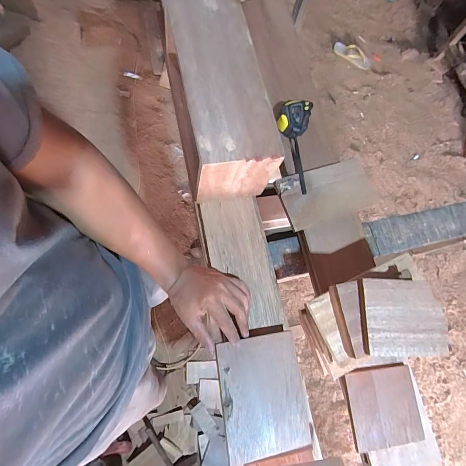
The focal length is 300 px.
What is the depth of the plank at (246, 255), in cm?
55.5
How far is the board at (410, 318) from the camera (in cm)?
44.3
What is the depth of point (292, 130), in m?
0.604
